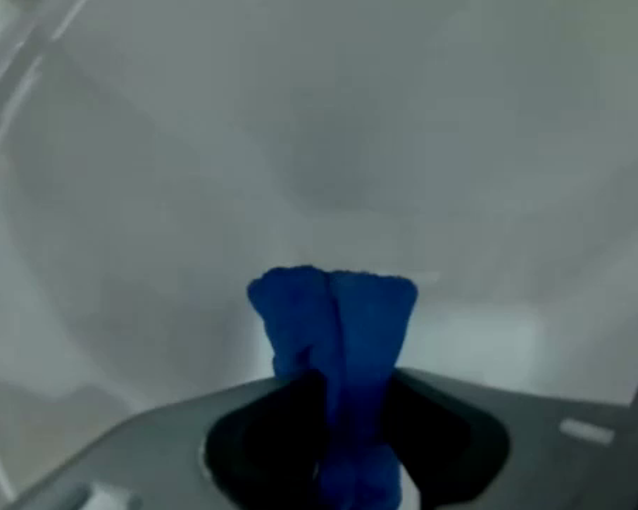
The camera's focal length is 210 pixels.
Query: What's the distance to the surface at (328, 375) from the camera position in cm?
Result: Close to 8.8 centimeters.
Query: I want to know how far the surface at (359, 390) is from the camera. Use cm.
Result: Approximately 8.3 centimeters.
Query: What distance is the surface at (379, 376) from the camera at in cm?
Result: Its depth is about 8.4 centimeters.
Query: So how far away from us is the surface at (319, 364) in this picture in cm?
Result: The depth is 9.0 centimeters.
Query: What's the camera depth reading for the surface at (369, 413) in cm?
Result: Roughly 8.3 centimeters.
